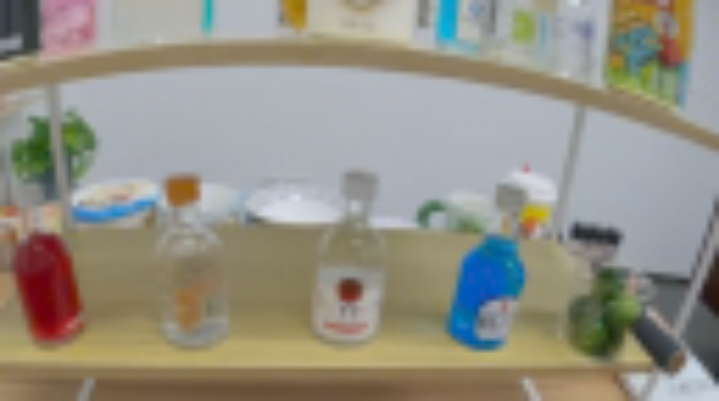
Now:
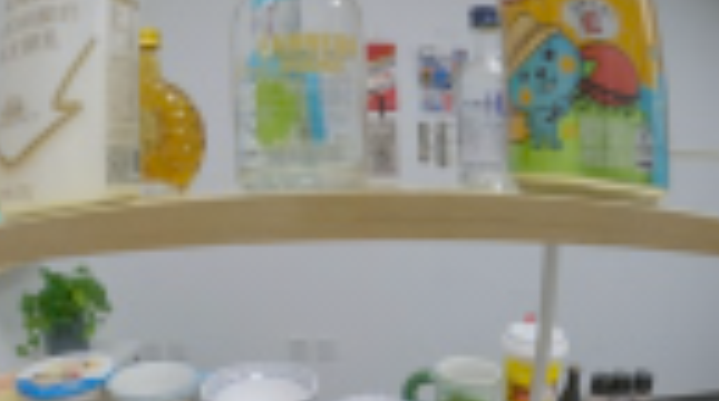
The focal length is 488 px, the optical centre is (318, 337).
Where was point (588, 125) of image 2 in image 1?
[655, 72]
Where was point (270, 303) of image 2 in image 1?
[245, 143]
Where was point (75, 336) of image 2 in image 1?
[65, 177]
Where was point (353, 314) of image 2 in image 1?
[326, 156]
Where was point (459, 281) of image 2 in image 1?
[430, 133]
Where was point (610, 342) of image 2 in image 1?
[567, 208]
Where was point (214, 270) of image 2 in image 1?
[191, 110]
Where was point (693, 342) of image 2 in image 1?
[647, 224]
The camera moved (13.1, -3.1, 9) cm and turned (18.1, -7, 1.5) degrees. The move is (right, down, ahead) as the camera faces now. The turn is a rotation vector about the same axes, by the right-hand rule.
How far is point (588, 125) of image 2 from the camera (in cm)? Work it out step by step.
In image 1: (655, 72)
Lens distortion: too large to triangulate
Estimated depth ≈ 10.7 cm
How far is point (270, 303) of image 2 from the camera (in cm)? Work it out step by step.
In image 1: (245, 143)
Lens distortion: too large to triangulate
Estimated depth ≈ 203.9 cm
